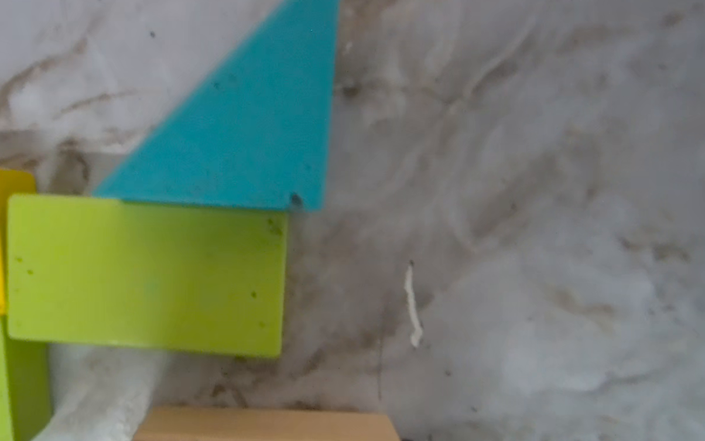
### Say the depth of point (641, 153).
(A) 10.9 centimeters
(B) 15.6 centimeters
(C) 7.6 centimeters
A

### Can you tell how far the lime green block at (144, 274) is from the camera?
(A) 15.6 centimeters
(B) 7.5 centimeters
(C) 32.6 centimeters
B

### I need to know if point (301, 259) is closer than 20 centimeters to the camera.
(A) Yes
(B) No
A

